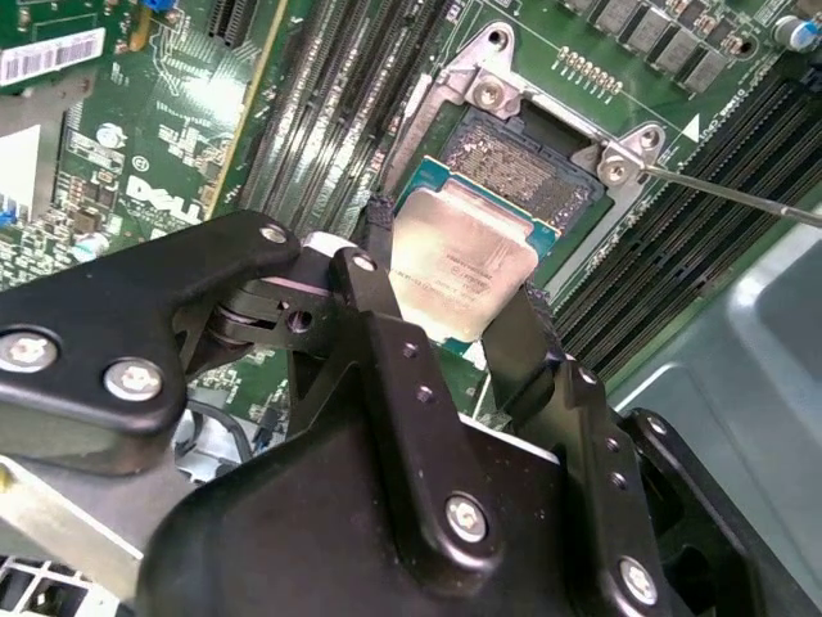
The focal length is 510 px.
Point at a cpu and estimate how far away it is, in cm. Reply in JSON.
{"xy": [464, 256], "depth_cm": 14.4}
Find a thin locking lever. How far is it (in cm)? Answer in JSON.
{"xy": [736, 197], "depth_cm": 12.3}
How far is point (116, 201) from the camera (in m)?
0.176
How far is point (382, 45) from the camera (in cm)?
14.3
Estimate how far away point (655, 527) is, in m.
0.101
